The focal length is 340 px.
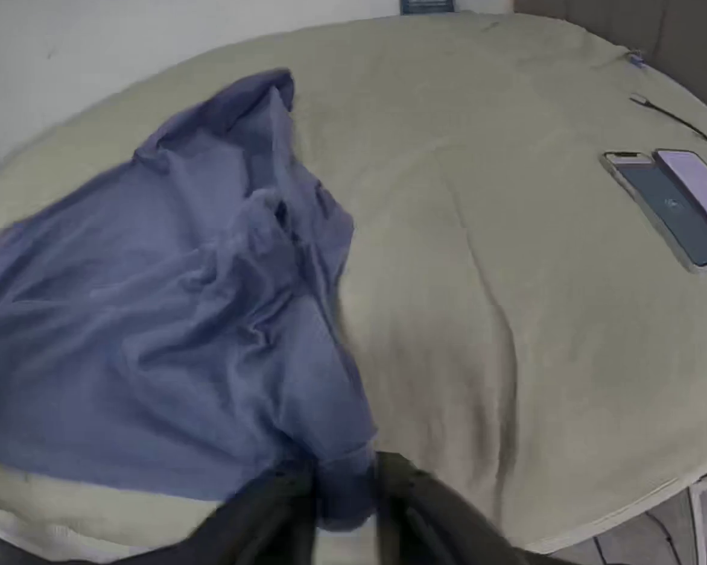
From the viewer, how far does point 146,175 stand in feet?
1.075

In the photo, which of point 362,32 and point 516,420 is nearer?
point 516,420

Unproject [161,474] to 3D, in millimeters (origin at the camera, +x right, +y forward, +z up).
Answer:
(-113, 159, -111)

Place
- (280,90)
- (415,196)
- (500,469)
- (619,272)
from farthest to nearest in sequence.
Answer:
(280,90)
(415,196)
(619,272)
(500,469)

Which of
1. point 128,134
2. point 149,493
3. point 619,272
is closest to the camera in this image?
point 149,493

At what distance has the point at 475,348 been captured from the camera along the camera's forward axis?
0.564 feet

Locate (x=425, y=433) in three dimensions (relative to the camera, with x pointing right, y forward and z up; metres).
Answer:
(0.035, 0.151, -0.072)

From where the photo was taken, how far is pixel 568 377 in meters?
0.153

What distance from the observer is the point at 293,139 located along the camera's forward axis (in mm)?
325

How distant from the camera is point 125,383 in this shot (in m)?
0.191

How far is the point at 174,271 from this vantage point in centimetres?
24.4

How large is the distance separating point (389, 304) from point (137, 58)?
1256mm

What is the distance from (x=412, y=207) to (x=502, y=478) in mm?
183

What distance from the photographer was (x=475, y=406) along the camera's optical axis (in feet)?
0.506

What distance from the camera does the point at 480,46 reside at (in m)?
0.473

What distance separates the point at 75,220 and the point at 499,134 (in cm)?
46.4

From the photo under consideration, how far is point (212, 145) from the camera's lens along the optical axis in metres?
0.311

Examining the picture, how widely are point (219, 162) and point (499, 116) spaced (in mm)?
280

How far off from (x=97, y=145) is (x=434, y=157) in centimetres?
59.6

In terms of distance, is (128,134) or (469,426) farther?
(128,134)

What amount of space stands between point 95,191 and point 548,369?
480mm

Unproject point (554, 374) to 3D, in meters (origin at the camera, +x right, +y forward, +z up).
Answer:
(0.106, 0.156, -0.047)

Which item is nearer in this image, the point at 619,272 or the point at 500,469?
the point at 500,469
